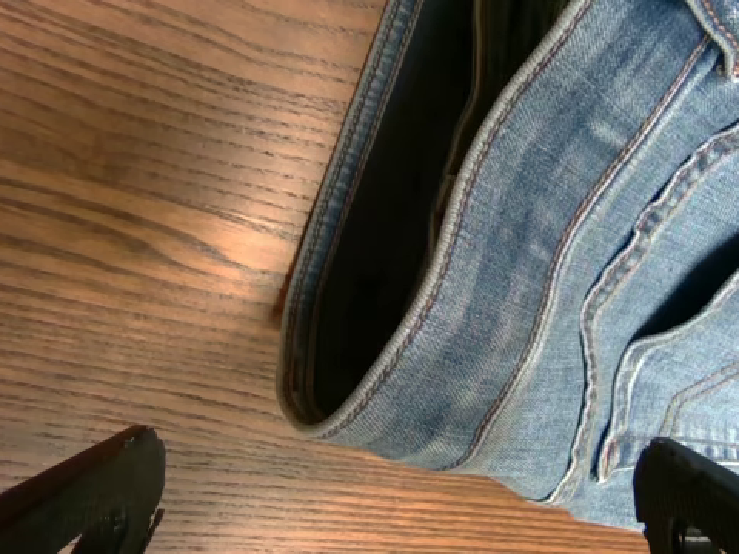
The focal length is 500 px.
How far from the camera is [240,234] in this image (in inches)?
6.10

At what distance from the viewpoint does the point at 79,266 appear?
144 millimetres

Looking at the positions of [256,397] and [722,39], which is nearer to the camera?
[722,39]

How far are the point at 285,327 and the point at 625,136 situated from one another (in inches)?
4.36

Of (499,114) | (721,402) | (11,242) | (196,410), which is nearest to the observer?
(499,114)

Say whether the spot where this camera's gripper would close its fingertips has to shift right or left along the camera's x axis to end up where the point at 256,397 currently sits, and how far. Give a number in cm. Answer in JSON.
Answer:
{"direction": "left", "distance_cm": 4.2}

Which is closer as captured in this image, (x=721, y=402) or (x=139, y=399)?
(x=139, y=399)

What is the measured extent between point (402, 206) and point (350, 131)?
0.095ft

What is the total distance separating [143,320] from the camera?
0.15 meters

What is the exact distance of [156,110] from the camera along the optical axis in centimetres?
14.4

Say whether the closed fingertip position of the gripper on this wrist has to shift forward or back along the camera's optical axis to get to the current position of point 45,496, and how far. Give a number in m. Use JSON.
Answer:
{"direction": "back", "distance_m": 0.027}

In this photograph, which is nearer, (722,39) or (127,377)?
(722,39)

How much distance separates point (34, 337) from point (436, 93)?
13.8cm

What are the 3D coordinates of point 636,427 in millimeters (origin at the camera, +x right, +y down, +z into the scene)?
(99, 56, 178)

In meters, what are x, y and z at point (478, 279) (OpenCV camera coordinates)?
(0.025, 0.001, 0.114)

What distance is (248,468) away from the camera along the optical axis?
0.17 metres

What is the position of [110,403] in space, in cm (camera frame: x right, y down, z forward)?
(-7.6, 3.7, 15.1)

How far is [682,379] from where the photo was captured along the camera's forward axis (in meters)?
0.18

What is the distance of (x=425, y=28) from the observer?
6.16 inches

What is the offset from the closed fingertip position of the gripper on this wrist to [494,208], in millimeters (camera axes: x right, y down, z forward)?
(23, -49, 16)

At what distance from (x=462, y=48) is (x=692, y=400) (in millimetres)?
160

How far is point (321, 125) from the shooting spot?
0.16 meters

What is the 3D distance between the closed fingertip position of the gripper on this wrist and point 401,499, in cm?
10.3

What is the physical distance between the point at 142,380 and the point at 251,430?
0.121 ft

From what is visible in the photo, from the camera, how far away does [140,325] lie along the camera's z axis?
0.494ft

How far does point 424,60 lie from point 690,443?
17.8cm

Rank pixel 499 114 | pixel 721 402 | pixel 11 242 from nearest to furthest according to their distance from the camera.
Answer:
pixel 499 114
pixel 11 242
pixel 721 402
